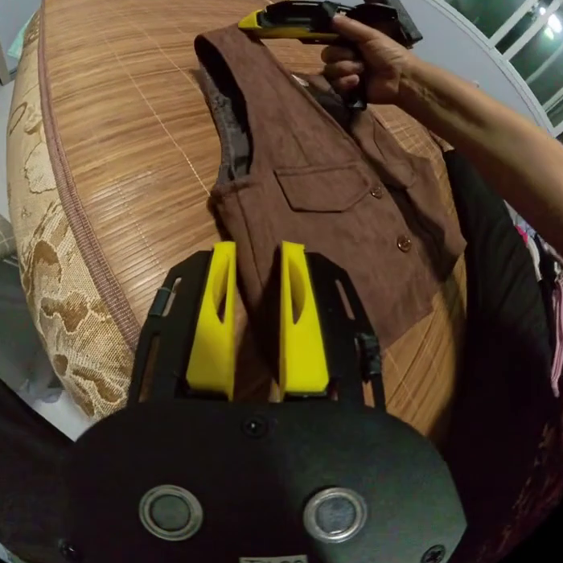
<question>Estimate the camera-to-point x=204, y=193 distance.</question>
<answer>about 0.183 m</answer>
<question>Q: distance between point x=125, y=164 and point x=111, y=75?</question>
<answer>about 0.170 m</answer>
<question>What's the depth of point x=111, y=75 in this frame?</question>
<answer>about 0.151 m</answer>
